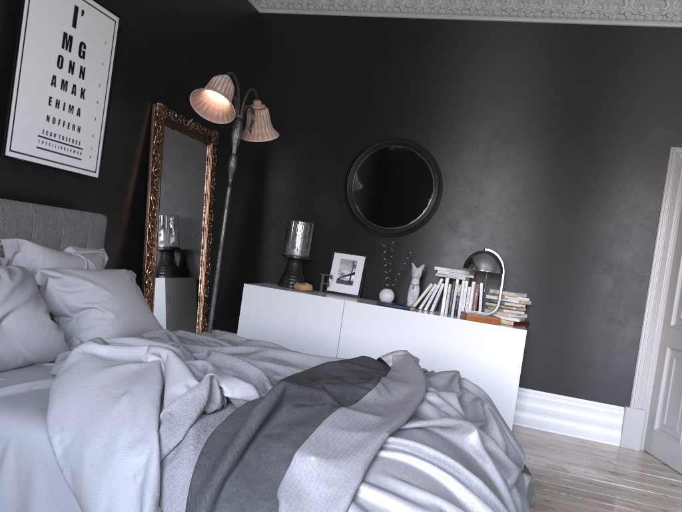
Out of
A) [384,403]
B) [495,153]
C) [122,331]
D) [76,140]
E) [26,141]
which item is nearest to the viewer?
[384,403]

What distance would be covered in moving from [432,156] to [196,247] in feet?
7.44

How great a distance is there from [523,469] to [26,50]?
3315 millimetres

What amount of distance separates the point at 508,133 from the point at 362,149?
1.33m

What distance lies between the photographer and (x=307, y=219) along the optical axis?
18.8 feet

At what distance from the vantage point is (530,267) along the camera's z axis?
17.0ft

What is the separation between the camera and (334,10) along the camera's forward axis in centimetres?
567

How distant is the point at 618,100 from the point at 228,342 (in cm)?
390

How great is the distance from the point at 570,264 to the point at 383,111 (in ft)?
7.17

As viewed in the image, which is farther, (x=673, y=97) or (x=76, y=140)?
(x=673, y=97)

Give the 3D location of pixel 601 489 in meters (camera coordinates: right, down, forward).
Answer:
(1.68, 1.43, 3.81)

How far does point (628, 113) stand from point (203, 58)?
3.63 meters

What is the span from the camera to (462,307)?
16.4ft

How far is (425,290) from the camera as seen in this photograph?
5058 mm

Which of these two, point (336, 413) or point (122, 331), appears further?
point (122, 331)

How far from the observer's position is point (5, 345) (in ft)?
7.82

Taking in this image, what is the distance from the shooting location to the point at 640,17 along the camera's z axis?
4.96m

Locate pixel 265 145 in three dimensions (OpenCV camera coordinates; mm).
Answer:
(-750, -1217, 5855)

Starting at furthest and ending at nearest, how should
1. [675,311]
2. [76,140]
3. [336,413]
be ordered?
[675,311] > [76,140] > [336,413]

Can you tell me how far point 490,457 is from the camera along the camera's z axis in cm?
246

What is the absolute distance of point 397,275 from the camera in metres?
5.21

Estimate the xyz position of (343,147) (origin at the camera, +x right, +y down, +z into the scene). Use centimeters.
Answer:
(2, -115, 565)

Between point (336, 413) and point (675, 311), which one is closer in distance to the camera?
point (336, 413)
